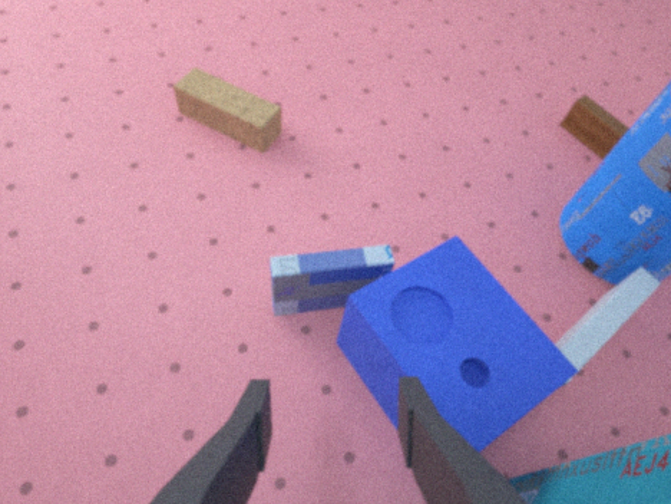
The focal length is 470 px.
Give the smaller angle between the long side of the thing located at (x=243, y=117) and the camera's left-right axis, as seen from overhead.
28°
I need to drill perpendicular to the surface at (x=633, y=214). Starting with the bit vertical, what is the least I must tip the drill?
90°
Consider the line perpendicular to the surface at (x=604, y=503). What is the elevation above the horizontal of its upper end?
0°
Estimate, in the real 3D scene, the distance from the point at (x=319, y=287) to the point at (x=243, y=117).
13 cm
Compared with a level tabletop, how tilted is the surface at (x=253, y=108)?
0°
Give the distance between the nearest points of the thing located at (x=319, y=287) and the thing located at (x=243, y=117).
11 cm
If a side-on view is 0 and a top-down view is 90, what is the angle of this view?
57°
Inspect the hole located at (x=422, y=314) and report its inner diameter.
3 cm
